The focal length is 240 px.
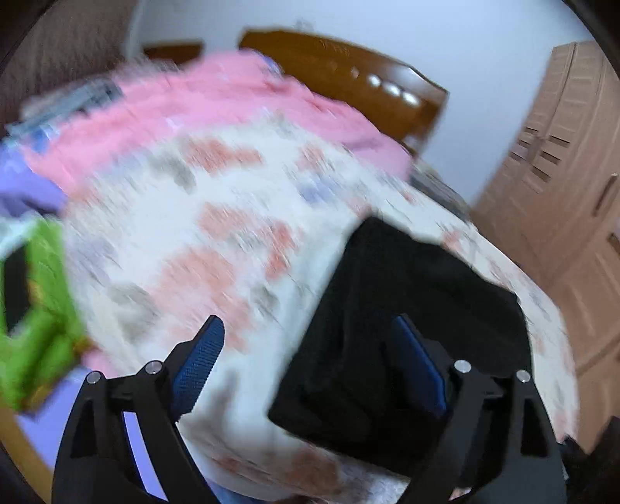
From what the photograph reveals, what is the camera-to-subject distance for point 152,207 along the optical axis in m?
0.228

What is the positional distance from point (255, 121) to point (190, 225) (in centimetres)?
45.9

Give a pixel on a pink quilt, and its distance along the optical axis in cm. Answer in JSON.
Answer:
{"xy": [174, 109], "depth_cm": 58.7}

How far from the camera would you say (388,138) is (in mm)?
1355

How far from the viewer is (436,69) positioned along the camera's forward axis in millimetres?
1112

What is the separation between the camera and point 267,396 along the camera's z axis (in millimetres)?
158

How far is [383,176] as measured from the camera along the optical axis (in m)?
0.516

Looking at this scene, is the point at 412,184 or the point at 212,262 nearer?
the point at 212,262

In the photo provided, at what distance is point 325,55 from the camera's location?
50.94 inches

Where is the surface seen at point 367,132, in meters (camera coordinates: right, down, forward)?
(0.317, -0.657, 1.136)

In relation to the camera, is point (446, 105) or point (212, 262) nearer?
point (212, 262)

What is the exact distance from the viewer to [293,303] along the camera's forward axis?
0.734ft

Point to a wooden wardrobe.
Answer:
[561,175]

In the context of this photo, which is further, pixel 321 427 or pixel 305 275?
pixel 305 275

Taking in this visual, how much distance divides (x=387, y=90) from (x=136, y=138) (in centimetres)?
154.0

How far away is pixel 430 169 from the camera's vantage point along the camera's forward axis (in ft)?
4.973

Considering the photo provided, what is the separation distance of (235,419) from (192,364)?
0.100 meters

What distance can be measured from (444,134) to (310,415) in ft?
6.105

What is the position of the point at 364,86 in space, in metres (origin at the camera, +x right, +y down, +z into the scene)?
(0.383, -1.156, 1.314)

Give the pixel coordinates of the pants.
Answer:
(362, 329)
